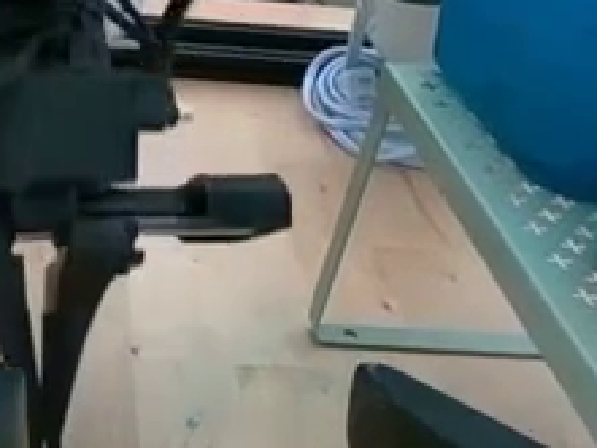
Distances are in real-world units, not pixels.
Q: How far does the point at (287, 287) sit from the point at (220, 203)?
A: around 152 millimeters
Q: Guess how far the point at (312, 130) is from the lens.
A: around 618 millimeters
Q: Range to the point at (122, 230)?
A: around 299 millimeters
